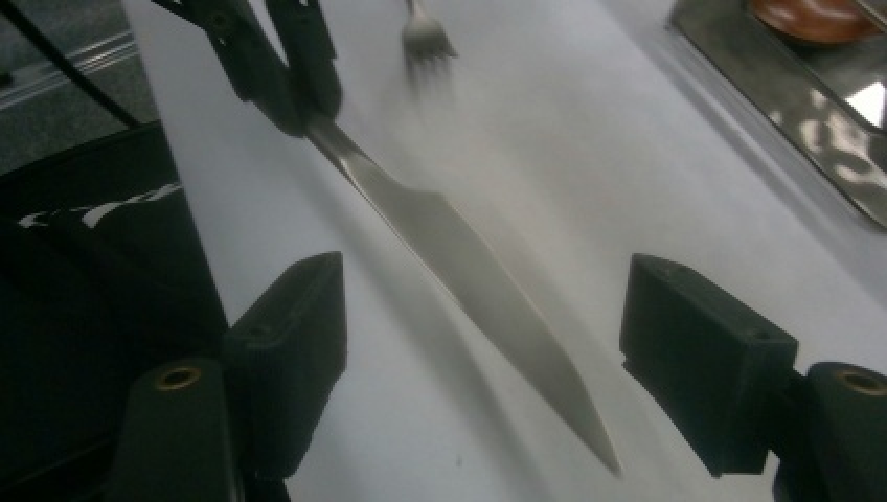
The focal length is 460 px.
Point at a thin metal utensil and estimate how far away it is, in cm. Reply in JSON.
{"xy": [425, 42], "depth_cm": 24.1}
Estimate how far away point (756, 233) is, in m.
0.198
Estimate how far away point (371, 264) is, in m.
0.199
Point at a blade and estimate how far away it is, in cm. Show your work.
Pixel: (425, 222)
Endpoints: (456, 302), (500, 263)
Size in pixels = √((500 - 456)² + (302 - 263)²) = 59 px
Actual size ≈ 2.5 cm
Depth = focal length × actual size / size in pixels = 460 × 2.5 / 59 = 19.5 cm
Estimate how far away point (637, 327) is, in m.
0.093
